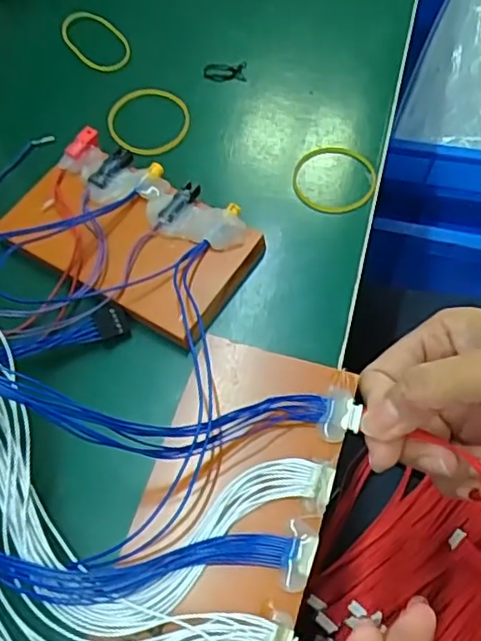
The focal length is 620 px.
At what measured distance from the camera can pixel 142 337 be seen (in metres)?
0.309

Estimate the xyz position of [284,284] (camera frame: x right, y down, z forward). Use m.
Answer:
(0.022, -0.018, 0.316)

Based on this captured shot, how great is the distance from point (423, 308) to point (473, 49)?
370 mm

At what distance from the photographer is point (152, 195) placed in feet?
1.084

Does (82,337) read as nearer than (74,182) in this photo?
Yes

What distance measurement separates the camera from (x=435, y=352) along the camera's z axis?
276mm

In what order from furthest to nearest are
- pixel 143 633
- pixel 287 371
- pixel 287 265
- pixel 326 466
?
pixel 287 265 → pixel 287 371 → pixel 326 466 → pixel 143 633

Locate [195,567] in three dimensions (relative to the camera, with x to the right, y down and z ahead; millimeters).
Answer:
(-18, 97, 240)

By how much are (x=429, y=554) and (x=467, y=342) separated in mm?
136

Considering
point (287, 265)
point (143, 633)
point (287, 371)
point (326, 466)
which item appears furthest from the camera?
point (287, 265)

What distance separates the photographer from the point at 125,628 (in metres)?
0.230

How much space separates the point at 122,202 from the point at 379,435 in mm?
175

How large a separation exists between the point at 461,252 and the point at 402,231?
0.070m

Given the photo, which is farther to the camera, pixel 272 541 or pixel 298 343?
pixel 298 343

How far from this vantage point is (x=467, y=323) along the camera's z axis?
0.893ft

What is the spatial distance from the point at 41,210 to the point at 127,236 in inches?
1.86

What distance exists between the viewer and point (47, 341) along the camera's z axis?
0.961 feet

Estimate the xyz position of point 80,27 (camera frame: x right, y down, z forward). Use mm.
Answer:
(-101, -185, 413)

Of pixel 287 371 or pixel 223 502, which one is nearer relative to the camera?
pixel 223 502

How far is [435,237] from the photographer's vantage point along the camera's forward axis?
0.673 m

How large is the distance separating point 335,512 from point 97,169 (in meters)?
0.238

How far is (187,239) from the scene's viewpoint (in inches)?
12.50

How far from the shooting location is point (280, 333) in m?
0.301
